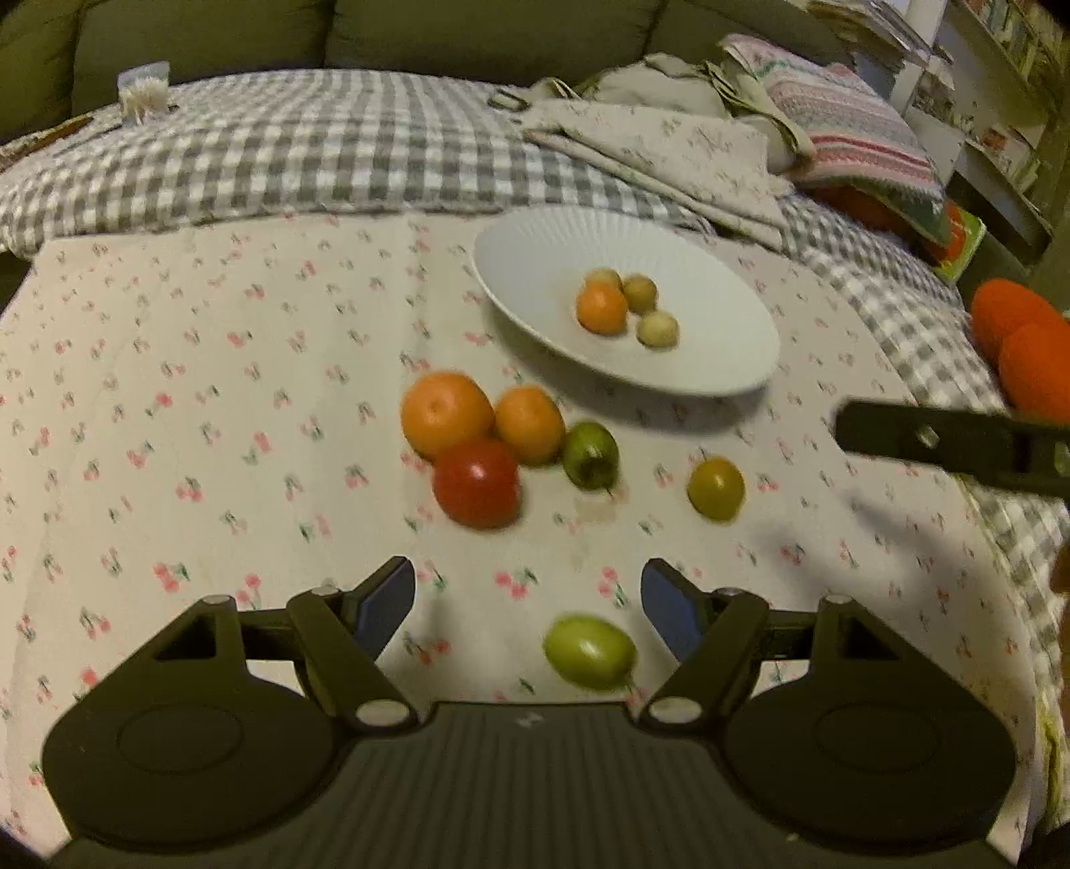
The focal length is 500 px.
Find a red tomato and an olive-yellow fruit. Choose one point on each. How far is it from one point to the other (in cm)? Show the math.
Red tomato: pixel (475, 483), depth ≈ 20.3 cm
Olive-yellow fruit: pixel (715, 488), depth ≈ 23.4 cm
Gap across the image ≈ 11.4 cm
Depth gap = 23.4 - 20.3 = 3.1 cm
Distance = sqrt(gap across the image^2 + depth gap^2) = sqrt(11.4^2 + 3.1^2) = 11.8 cm
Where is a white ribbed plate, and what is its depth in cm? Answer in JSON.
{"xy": [536, 268], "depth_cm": 33.1}
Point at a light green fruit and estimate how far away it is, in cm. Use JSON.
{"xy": [588, 652], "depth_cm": 16.9}
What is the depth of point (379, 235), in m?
0.357
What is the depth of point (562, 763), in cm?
5.1
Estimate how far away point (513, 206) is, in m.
0.398
